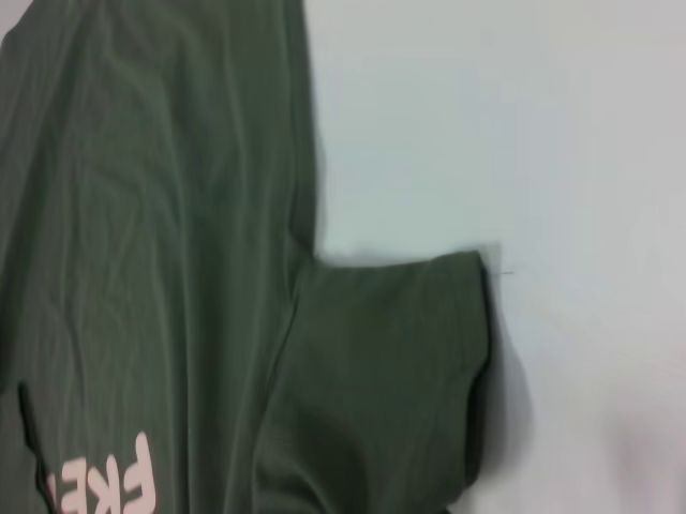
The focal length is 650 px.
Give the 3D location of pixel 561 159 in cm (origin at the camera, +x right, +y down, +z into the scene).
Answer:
(7.6, -3.6, 23.5)

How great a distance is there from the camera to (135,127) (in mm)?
460

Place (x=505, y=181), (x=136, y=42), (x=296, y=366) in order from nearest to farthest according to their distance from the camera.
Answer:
(x=505, y=181)
(x=296, y=366)
(x=136, y=42)

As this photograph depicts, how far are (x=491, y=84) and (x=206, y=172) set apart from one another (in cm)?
19.0

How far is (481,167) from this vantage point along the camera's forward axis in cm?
25.8

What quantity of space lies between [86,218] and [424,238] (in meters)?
0.316

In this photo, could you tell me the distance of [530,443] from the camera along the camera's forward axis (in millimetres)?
224

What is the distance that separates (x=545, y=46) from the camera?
0.816 feet

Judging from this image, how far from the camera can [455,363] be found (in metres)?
0.245

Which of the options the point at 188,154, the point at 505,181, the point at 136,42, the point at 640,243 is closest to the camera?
the point at 640,243

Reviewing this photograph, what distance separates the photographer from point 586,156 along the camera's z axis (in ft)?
0.750

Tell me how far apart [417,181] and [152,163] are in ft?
0.744

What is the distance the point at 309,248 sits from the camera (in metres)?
0.314

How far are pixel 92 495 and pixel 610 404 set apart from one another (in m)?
0.333

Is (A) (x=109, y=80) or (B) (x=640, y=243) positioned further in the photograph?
(A) (x=109, y=80)

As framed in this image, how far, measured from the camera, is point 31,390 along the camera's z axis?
498mm

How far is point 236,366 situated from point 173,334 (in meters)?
0.065

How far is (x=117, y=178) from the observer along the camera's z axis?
46.6 centimetres

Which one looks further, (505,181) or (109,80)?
(109,80)

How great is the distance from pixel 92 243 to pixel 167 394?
0.157m

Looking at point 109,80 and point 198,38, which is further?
point 109,80

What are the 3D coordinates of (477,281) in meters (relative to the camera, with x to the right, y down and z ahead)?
(0.048, 0.008, 0.246)

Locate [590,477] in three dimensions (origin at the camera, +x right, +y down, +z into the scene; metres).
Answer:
(0.076, 0.069, 0.208)
